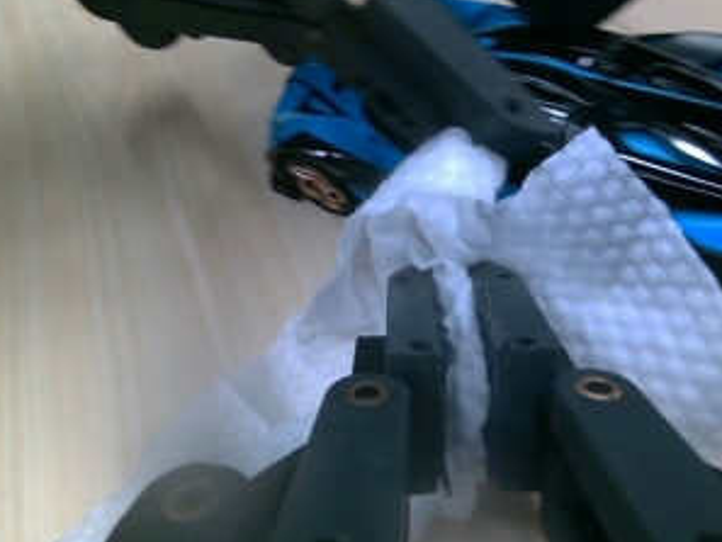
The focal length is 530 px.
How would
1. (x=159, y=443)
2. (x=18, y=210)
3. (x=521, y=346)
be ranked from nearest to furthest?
(x=521, y=346), (x=159, y=443), (x=18, y=210)

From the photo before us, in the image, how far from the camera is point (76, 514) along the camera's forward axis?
0.121 m

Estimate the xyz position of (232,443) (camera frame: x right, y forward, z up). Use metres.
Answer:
(-0.026, 0.108, -0.035)

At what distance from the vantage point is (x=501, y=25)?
12.9 centimetres

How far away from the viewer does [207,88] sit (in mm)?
194

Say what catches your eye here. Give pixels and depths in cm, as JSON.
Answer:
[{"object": "white textured wipe", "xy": [604, 288], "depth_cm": 7.7}, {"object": "wheel", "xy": [314, 178], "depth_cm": 13.5}]

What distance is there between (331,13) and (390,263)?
0.040m

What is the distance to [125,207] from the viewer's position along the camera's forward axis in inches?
6.77

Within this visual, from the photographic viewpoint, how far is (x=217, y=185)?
0.166 meters

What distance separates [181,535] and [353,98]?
110 millimetres

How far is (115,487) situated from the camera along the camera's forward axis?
121 mm

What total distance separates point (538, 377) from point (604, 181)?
0.105 ft

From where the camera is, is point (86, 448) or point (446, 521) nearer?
point (446, 521)

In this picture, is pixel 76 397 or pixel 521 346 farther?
pixel 76 397

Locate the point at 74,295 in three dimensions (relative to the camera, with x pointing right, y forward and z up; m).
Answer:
(-0.081, 0.157, -0.007)

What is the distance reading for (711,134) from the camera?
9.2 centimetres

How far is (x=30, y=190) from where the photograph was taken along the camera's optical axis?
0.190 m

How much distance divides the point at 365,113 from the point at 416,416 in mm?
86
